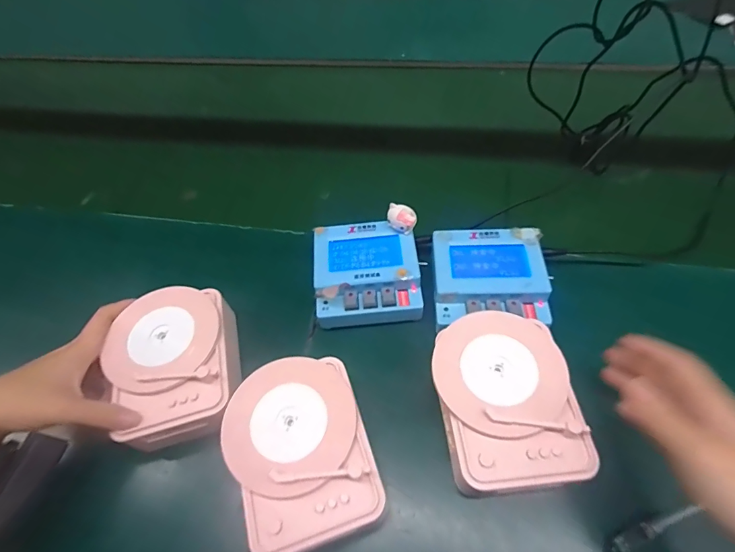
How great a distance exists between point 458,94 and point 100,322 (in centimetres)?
79.7

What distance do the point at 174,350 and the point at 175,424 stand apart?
0.211 ft

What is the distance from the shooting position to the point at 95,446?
0.382 m

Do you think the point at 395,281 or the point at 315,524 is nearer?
the point at 315,524

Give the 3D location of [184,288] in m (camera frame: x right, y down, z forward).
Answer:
(-0.174, 0.012, 0.387)

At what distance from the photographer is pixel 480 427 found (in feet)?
0.979

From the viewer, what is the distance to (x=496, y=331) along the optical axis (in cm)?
34.2

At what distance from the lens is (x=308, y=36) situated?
31.96 inches

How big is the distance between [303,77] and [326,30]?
10.3 centimetres

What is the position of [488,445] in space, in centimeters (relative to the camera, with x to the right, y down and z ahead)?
(8.7, 12.3, 29.3)

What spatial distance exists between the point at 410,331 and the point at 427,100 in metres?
0.661

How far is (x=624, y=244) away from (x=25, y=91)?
1253 mm

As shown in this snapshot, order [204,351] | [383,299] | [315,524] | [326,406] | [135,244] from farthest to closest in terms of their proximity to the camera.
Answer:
[135,244], [383,299], [204,351], [326,406], [315,524]

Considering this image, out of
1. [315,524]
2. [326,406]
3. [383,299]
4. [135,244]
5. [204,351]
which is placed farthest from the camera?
[135,244]

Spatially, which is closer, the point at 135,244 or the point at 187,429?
the point at 187,429

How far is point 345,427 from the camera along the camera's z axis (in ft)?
0.995

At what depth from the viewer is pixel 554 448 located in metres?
0.289

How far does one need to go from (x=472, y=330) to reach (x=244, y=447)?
0.658 feet

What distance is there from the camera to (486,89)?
86.4cm

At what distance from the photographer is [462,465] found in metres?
0.288

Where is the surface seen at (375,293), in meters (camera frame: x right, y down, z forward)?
(0.007, 0.017, 0.386)

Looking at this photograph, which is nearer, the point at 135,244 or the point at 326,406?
the point at 326,406

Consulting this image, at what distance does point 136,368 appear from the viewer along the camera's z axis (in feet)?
1.137
